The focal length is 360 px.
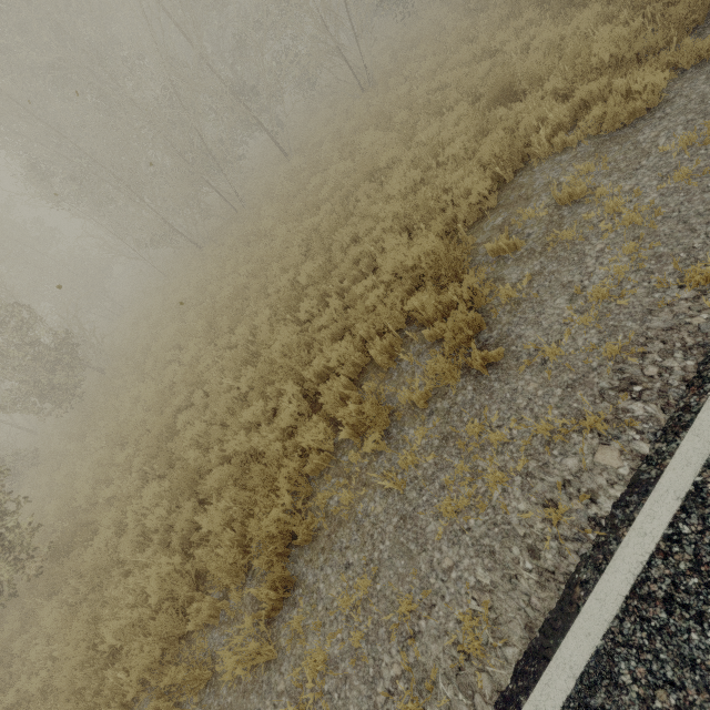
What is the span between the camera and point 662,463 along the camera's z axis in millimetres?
2725

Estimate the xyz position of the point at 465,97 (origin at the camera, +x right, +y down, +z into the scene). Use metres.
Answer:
(2.76, -6.44, 8.87)

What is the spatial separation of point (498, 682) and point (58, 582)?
931 cm

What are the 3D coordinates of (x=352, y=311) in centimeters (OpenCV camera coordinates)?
(-5, -82, 662)

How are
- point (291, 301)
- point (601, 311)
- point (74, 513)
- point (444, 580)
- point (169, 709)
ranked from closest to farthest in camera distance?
point (444, 580) < point (601, 311) < point (169, 709) < point (291, 301) < point (74, 513)

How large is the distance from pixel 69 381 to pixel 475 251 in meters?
16.0

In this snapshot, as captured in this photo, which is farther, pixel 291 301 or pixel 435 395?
pixel 291 301

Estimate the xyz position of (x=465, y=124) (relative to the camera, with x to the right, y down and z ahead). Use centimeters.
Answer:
(240, -501, 772)

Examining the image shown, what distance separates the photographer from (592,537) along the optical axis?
110 inches

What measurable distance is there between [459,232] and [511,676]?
6.07 m

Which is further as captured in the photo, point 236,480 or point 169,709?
point 236,480

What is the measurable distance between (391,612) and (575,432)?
2480 millimetres

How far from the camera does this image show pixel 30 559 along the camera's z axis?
313 inches

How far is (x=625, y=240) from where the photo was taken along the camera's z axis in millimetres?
4113

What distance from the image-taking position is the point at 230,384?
8.03 meters

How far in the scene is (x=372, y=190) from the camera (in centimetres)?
867

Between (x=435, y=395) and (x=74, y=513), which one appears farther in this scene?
(x=74, y=513)

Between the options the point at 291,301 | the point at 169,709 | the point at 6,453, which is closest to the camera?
the point at 169,709

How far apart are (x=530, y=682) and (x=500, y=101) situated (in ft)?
31.7

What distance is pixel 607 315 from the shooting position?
12.3 feet

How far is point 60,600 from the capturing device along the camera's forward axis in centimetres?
734

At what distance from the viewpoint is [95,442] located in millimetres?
11547

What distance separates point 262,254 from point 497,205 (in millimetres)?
8072
